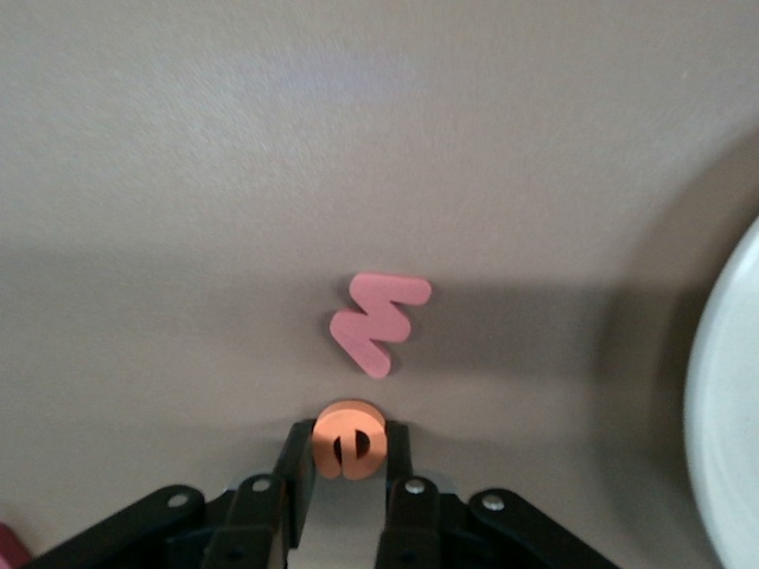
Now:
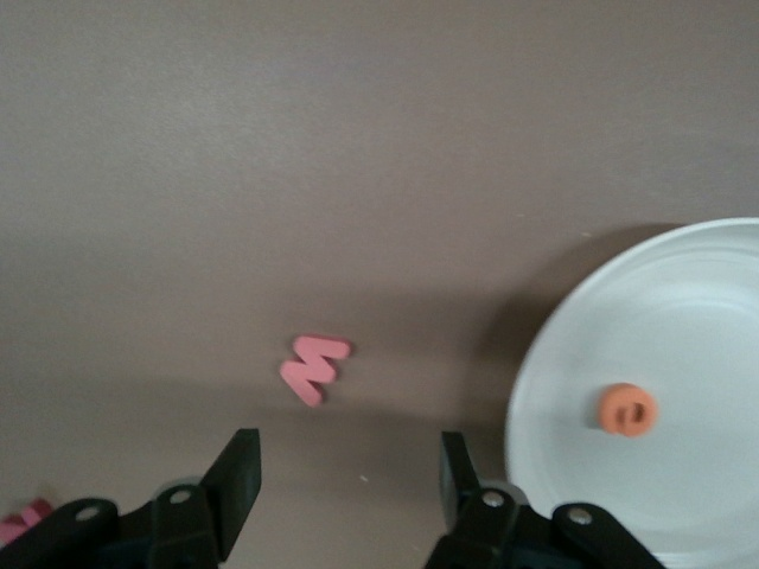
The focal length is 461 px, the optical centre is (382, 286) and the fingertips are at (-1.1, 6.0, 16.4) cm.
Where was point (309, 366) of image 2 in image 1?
[372, 318]
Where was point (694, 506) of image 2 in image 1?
out of view
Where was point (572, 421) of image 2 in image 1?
out of view
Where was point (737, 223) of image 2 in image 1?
out of view
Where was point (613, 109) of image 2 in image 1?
out of view
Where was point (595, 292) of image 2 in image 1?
out of view
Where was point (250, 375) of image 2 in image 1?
[286, 338]
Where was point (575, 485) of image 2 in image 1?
out of view
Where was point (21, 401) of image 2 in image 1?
out of view
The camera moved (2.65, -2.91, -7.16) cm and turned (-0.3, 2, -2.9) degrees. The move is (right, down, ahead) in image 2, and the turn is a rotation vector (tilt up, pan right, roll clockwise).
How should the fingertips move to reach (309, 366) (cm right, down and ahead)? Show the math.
In image 1: (372, 318)
Lens distortion: small
With the camera's turn undone = (372, 318) rotated by (0.3, -2, 2.9) degrees = (354, 315)
Disparity in y = 315 - 366 = -51 px
Pixels from centre = 315 - 286 = 29 px
Depth = (focal length × move down - pixels from centre × move ahead) / disparity = (461 × (-2.91) - 29 × (-7.16)) / (-51) = (-1341.51 - (-207.64)) / (-51) = -1133.87 / (-51) = 22.2 cm
Right of the camera = (x - centre x) × depth / focal length = (309 - 382) × 22.2 / 461 = -3.5 cm
Down from the camera = (y - centre y) × depth / focal length = (366 - 286) × 22.2 / 461 = 3.9 cm
From the fingertips = (right, down, depth) - fingertips = (-3.5, 3.9, 22.2) - (-1.1, 6.0, 16.4) = (-2.4, -2.1, 5.8) cm
Between the fingers? no
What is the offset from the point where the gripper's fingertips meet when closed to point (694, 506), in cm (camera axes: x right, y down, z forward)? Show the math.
In image 1: out of view, so can't triangulate
Estimated depth ≈ 23.5 cm
Right of the camera ≈ 16.1 cm
Down from the camera ≈ 11.4 cm
From the fingertips = (right, down, depth) - fingertips = (16.1, 11.4, 23.5) - (-1.1, 6.0, 16.4) = (17.2, 5.4, 7.1) cm
Between the fingers? no
